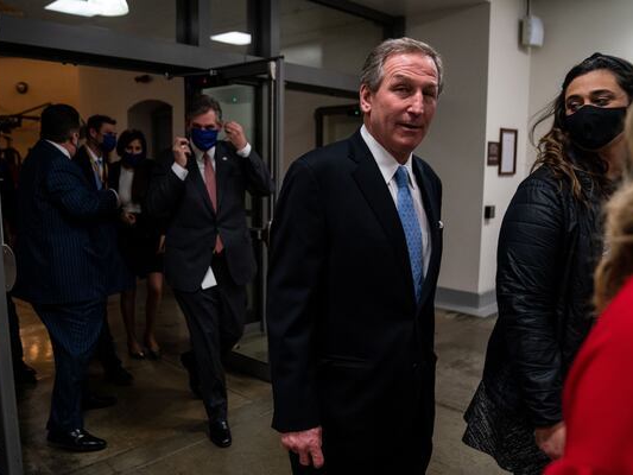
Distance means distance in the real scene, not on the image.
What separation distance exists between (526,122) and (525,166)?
0.41 meters

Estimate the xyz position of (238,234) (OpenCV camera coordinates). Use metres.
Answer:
(-0.39, -0.02, 2.87)

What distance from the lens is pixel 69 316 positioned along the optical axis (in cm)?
263

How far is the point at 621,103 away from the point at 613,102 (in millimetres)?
26

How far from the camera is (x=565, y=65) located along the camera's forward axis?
5.02 meters

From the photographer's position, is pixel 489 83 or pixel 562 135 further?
pixel 489 83

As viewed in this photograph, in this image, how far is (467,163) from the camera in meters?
4.93

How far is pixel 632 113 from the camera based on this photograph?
63 cm

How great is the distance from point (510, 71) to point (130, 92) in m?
4.92

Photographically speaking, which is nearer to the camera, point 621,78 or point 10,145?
point 621,78

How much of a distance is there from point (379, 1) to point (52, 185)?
321 cm

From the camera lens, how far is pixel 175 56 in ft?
11.0

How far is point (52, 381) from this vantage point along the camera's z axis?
3535 millimetres

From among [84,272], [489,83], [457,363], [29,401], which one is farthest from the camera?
[489,83]

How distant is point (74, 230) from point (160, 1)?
1.68 metres

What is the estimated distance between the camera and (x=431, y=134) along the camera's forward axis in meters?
5.14

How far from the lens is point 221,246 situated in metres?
2.80

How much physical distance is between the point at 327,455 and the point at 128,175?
261 centimetres

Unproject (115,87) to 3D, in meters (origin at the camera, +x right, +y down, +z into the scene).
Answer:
(-2.72, -2.04, 7.75)

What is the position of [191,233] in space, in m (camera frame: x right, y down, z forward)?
(-0.60, -0.02, 2.74)

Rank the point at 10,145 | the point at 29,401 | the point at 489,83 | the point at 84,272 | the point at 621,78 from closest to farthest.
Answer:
the point at 621,78 → the point at 84,272 → the point at 29,401 → the point at 489,83 → the point at 10,145

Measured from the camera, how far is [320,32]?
4.74m
